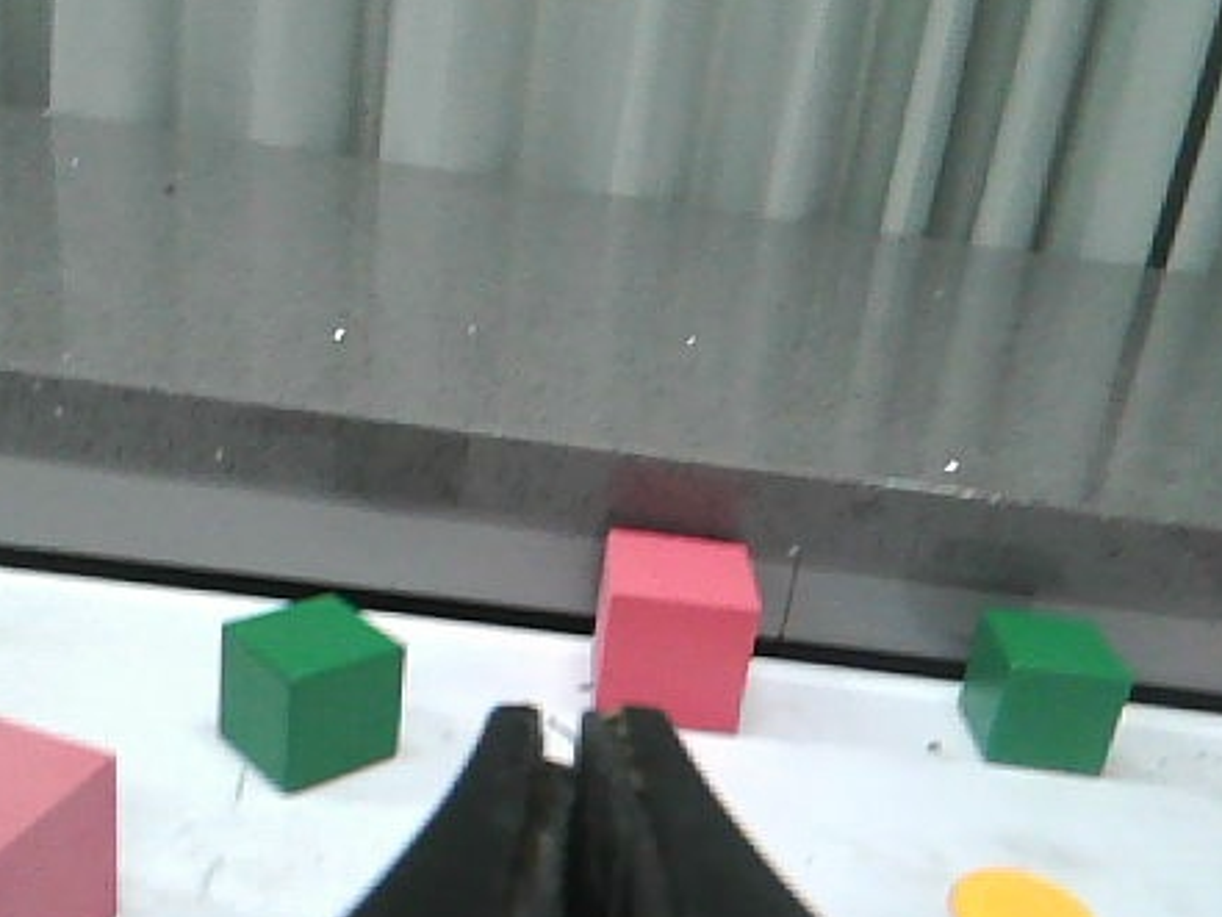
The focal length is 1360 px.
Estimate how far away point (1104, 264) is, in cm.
117.0
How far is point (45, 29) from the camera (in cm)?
116.2
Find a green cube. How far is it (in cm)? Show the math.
Position in the image: (308, 674)
Opposite edges: (311, 599), (311, 782)
Size in the image = 782 - 599 = 183 px
True size ≈ 6.7 cm
Distance from the camera = focal length · true size / size in the image = 1360 · 6.7 / 183 = 49.8 cm
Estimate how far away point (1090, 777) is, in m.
0.562
